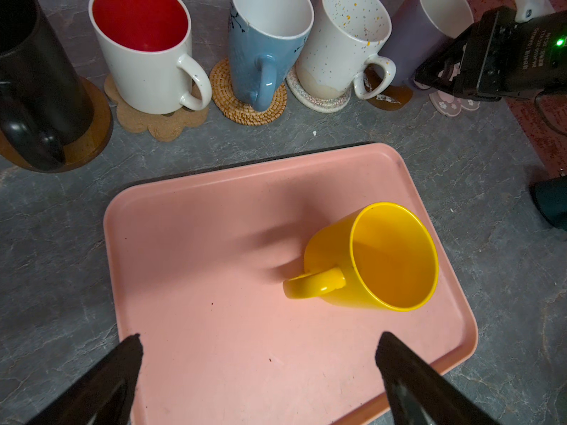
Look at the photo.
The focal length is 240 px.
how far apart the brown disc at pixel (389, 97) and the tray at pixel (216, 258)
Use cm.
Roughly 35.1 centimetres.
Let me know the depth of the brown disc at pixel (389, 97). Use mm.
Estimated at 395 millimetres.
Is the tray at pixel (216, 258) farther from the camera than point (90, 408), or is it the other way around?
Probably the tray at pixel (216, 258).
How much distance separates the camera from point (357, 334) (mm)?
Depth: 275 millimetres.
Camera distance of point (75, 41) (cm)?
Maybe 26.2 centimetres.
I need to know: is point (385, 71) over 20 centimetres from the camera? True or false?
True.
